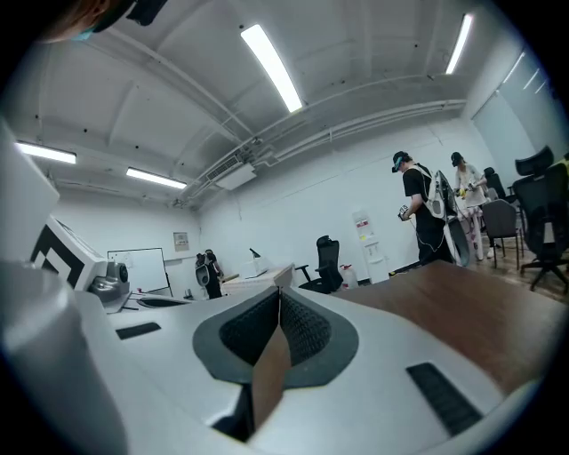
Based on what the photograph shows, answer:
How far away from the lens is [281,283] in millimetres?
2581

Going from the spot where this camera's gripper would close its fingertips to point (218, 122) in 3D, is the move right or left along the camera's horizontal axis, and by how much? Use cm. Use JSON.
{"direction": "left", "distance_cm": 106.6}

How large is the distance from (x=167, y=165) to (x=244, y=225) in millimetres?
2292

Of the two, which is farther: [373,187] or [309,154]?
[309,154]

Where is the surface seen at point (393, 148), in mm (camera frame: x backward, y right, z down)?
(-1993, 2212, -1456)

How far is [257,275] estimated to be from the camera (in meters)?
2.04

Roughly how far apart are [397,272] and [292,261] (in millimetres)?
2024

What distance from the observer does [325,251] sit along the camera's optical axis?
2047 mm

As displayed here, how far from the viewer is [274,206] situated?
2.98 m

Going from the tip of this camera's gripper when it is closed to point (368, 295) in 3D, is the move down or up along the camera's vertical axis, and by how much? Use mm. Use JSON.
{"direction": "down", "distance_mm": 316}

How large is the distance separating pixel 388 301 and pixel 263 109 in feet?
10.16

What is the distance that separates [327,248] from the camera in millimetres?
2022

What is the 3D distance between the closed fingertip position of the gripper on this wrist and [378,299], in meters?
0.67

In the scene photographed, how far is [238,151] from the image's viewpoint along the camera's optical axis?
8.893 ft

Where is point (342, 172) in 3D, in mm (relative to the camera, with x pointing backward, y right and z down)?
(-2418, 1211, -980)

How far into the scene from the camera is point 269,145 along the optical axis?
7.985ft

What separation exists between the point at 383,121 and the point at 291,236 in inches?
115.96

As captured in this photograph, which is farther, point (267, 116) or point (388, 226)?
point (267, 116)

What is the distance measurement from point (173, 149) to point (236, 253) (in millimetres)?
2784

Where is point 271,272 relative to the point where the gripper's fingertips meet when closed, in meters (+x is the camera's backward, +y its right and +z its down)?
(-2.101, -0.154, 0.796)

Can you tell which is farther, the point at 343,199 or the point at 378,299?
the point at 343,199

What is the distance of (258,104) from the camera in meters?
1.96

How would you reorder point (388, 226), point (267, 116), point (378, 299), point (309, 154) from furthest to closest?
point (309, 154) → point (267, 116) → point (388, 226) → point (378, 299)

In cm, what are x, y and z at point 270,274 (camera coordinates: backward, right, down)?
(-208.1, -16.7, 83.1)

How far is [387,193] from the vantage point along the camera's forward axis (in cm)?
202.8

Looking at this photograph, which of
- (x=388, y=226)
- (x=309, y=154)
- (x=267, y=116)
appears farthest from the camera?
(x=309, y=154)

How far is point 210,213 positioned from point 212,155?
183.9 cm
